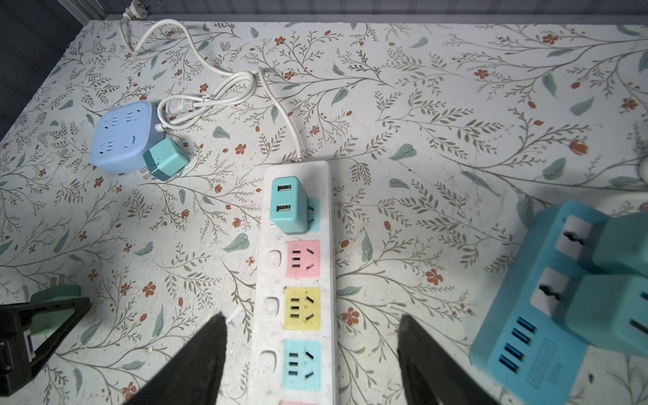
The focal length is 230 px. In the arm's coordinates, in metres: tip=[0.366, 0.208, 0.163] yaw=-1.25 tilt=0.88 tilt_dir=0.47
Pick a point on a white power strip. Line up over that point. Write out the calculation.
White power strip: pixel (293, 359)
Spot straight below the gripper: (334, 312)
Offset right in the image ≈ -0.037 m
Offset up in the image ≈ -0.035 m
Image right, in the arm's axes = (cos(yaw), sin(yaw)) = (cos(-1.25), sin(-1.25)) = (0.315, -0.949)
Image up, in the arm's axes = (-sin(yaw), cos(yaw)) = (0.949, 0.315)
Move = offset right * image right + offset up * image up = -0.037 * (0.315, -0.949) + (-0.035) * (0.949, 0.315) = (-0.045, 0.024) m
Target = tip + move = (0.366, 0.208) + (-0.045, 0.024) = (0.321, 0.232) m
Distance to move = sqrt((-0.045)^2 + 0.024^2) = 0.051 m
Lined up before moving (within 0.02 m)? 0.051 >= 0.02, so no
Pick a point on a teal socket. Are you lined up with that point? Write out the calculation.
Teal socket: pixel (289, 198)
Spot straight below the gripper: (334, 312)
Offset right in the image ≈ -0.031 m
Offset up in the image ≈ 0.086 m
Image right, in the arm's axes = (cos(yaw), sin(yaw)) = (cos(-1.25), sin(-1.25)) = (0.315, -0.949)
Image up, in the arm's axes = (-sin(yaw), cos(yaw)) = (0.949, 0.315)
Move = offset right * image right + offset up * image up = -0.031 * (0.315, -0.949) + 0.086 * (0.949, 0.315) = (0.072, 0.057) m
Target = tip + move = (0.366, 0.208) + (0.072, 0.057) = (0.438, 0.265) m
Distance to move = sqrt(0.072^2 + 0.057^2) = 0.092 m
Lined up (within 0.02 m)? 0.092 >= 0.02, so no
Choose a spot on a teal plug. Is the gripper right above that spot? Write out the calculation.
Teal plug: pixel (165, 158)
Spot straight below the gripper: (334, 312)
Offset right in the image ≈ -0.219 m
Offset up in the image ≈ 0.177 m
Image right, in the arm's axes = (cos(yaw), sin(yaw)) = (cos(-1.25), sin(-1.25)) = (0.315, -0.949)
Image up, in the arm's axes = (-sin(yaw), cos(yaw)) = (0.949, 0.315)
Move = offset right * image right + offset up * image up = -0.219 * (0.315, -0.949) + 0.177 * (0.949, 0.315) = (0.099, 0.264) m
Target = tip + move = (0.366, 0.208) + (0.099, 0.264) = (0.465, 0.472) m
Distance to move = sqrt(0.099^2 + 0.264^2) = 0.282 m
Lined up (within 0.02 m)? 0.282 >= 0.02, so no
